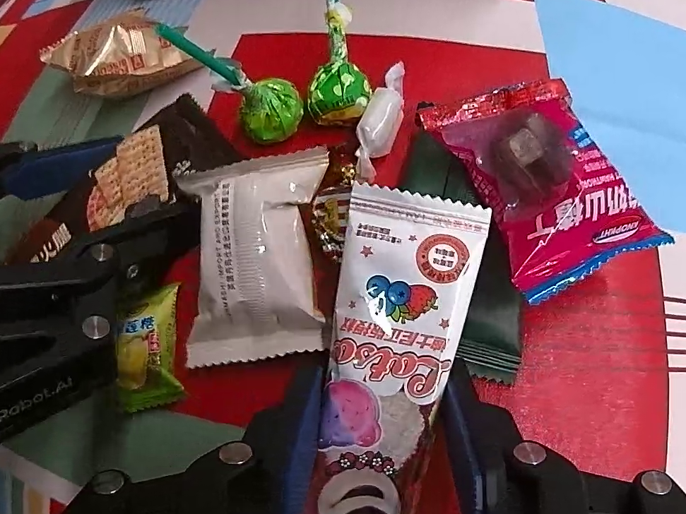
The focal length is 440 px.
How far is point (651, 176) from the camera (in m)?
0.157
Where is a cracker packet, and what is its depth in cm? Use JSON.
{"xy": [411, 253], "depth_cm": 11.1}
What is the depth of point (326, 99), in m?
0.149
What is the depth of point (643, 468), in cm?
11.4
